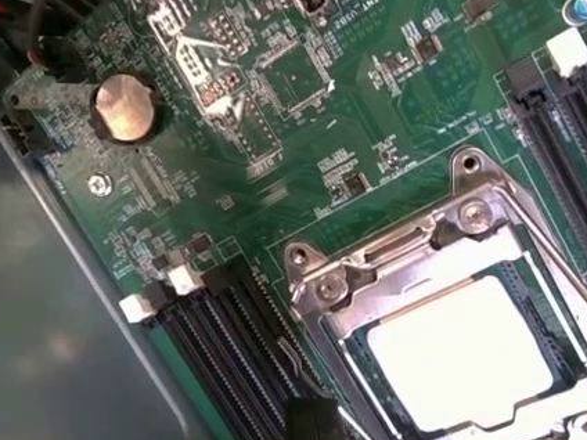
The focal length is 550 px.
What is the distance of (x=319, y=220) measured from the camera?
0.166 m

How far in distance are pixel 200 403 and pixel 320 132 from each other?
101 mm

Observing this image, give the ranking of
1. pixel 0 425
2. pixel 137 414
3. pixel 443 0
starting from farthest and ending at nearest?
1. pixel 137 414
2. pixel 443 0
3. pixel 0 425

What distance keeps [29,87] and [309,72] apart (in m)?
0.093

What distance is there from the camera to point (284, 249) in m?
0.168

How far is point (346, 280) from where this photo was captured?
16.2 centimetres

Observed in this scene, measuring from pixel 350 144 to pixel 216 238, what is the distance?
52mm

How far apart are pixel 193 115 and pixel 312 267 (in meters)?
0.059

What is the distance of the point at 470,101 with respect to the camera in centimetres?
15.0

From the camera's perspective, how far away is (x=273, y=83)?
0.524ft

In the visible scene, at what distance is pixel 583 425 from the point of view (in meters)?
0.155

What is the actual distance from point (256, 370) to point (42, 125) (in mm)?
108

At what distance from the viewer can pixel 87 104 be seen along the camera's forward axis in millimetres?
173

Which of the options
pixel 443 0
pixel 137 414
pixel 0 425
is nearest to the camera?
pixel 0 425

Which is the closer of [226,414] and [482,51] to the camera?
[482,51]

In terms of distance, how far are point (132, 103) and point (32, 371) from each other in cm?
8.3

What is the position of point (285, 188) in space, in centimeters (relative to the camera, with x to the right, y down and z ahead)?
(-0.2, -0.9, 16.6)

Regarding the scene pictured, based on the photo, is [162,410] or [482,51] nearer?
[482,51]

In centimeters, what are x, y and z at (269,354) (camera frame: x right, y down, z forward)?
(-0.8, 4.4, 17.6)

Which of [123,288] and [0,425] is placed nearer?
[0,425]

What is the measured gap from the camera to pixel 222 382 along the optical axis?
18.0cm

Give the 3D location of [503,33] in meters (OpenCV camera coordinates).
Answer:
(0.053, -0.047, 0.145)

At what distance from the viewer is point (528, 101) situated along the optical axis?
0.133 m
